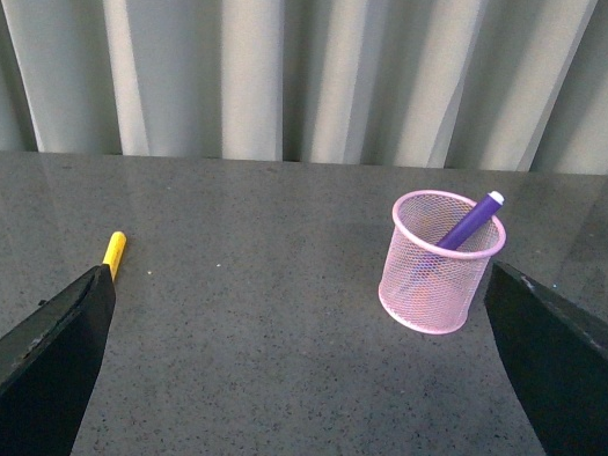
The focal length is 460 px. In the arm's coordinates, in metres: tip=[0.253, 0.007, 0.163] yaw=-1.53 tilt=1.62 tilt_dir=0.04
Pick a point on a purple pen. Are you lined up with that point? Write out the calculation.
Purple pen: at (490, 204)
Spot straight below the gripper: below the picture
Offset right in the picture ≈ 0.193 m
Offset up in the picture ≈ 0.250 m
Picture right, in the arm's axes = (cos(yaw), sin(yaw)) = (cos(-1.53), sin(-1.53)) = (0.041, -0.999)
Picture up, in the arm's axes = (-sin(yaw), cos(yaw)) = (0.999, 0.041)
Move = offset right × picture right + offset up × picture up = 0.193 × (0.041, -0.999) + 0.250 × (0.999, 0.041) = (0.258, -0.183) m
New position = tip + move = (0.253, 0.007) + (0.258, -0.183) = (0.511, -0.176) m
Distance to move = √(0.258² + (-0.183)²) = 0.316 m
Lined up (within 0.02 m)? 0.316 ≥ 0.02, so no
